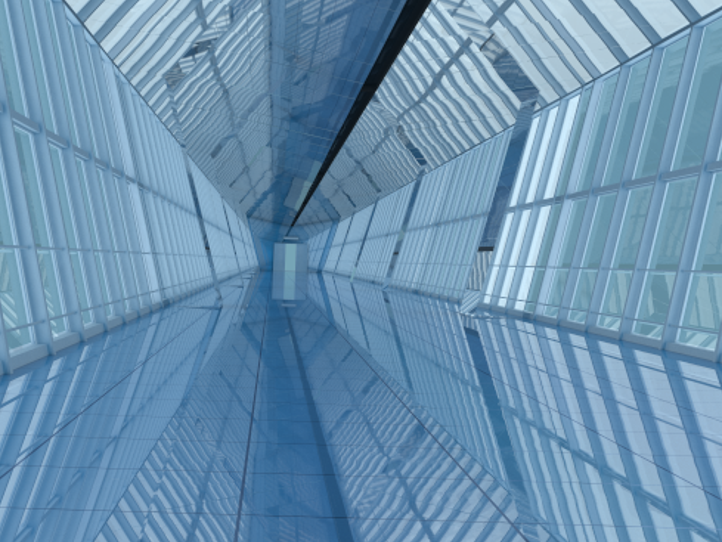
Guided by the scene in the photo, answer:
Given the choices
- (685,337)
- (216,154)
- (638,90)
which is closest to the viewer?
(685,337)

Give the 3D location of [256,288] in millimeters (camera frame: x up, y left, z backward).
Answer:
(-476, 3323, -41803)

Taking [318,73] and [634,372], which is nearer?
[634,372]

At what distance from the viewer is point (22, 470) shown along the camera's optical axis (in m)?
5.91

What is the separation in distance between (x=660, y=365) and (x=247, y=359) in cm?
433

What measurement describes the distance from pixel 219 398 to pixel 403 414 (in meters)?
1.34

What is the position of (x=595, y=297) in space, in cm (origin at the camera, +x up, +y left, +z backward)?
(-34, -365, -2071)

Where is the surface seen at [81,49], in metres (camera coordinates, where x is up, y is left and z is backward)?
(3.43, 4.51, -20.12)

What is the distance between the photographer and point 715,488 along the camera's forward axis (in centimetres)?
621

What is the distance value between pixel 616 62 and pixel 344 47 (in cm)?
727

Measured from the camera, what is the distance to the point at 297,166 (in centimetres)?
3992

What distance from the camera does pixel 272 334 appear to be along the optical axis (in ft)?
55.2

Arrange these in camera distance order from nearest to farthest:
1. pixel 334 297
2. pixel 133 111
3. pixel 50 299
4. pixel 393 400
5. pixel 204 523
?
1. pixel 204 523
2. pixel 393 400
3. pixel 50 299
4. pixel 133 111
5. pixel 334 297

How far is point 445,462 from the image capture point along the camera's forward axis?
21.7ft

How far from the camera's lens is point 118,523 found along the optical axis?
4.89 metres

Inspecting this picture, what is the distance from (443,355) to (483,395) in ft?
13.6

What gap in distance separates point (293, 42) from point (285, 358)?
5804 mm

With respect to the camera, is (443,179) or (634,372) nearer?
(634,372)

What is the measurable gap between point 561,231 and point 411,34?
10274mm

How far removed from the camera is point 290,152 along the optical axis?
3562 cm

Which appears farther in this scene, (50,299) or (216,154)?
(216,154)

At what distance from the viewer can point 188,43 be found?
19626mm

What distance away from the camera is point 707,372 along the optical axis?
1311cm
